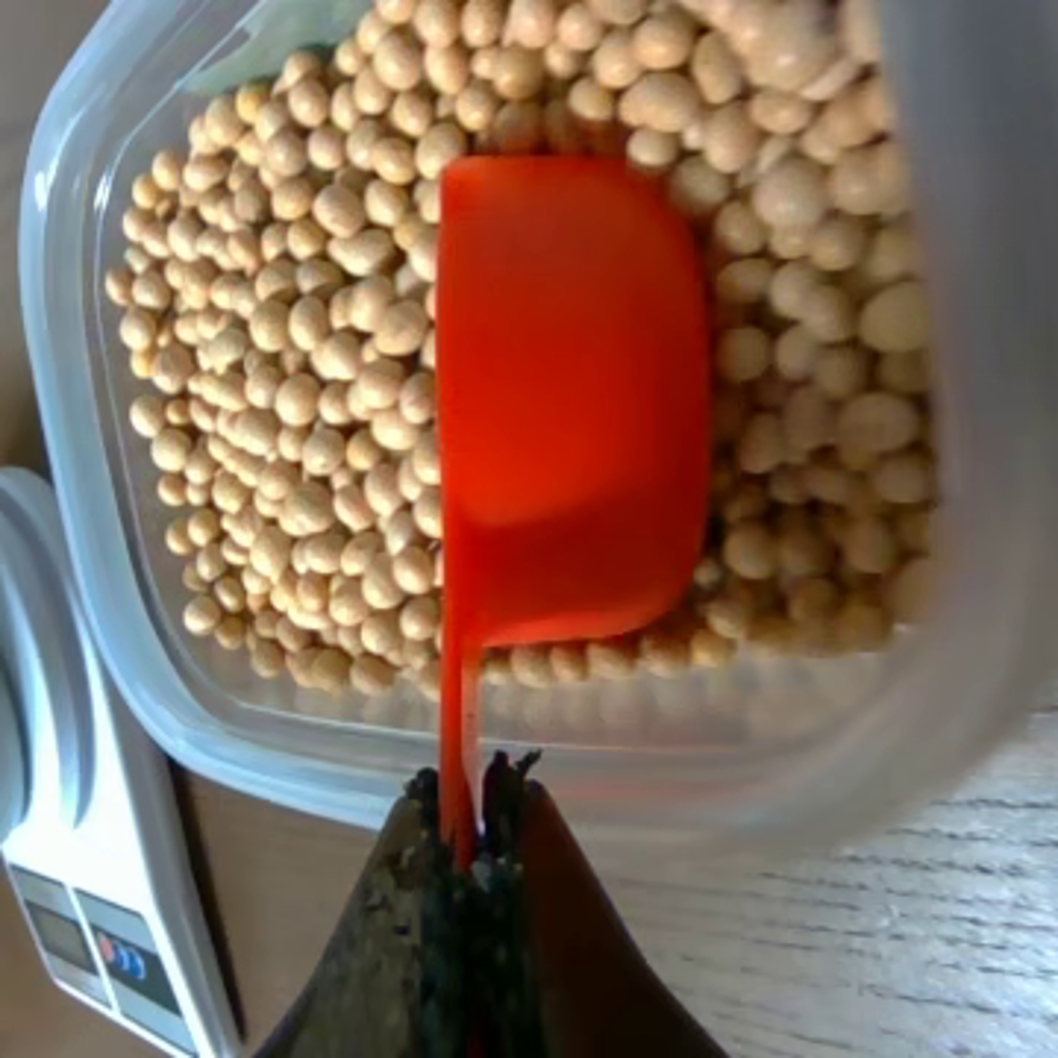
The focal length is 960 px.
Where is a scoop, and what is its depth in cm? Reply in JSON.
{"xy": [571, 292], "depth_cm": 10.5}
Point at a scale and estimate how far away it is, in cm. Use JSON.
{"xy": [95, 856], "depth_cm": 33.8}
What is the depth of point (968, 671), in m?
0.071
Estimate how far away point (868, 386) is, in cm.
9.9
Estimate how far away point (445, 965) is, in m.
0.067
